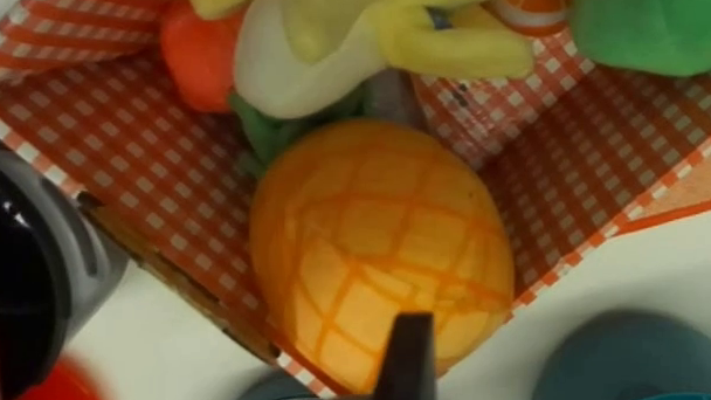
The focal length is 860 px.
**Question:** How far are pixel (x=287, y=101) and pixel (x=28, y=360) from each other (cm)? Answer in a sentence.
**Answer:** The Euclidean distance from pixel (x=287, y=101) to pixel (x=28, y=360) measures 14.4 cm.

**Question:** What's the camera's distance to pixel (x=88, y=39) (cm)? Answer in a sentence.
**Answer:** Pixel (x=88, y=39) is at a depth of 31.1 cm.

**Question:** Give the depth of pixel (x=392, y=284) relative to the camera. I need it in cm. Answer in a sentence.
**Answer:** In camera coordinates, pixel (x=392, y=284) has a depth of 25.2 cm.

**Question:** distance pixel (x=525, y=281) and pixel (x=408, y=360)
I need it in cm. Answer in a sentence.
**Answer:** distance from pixel (x=525, y=281) to pixel (x=408, y=360) is roughly 16.7 cm

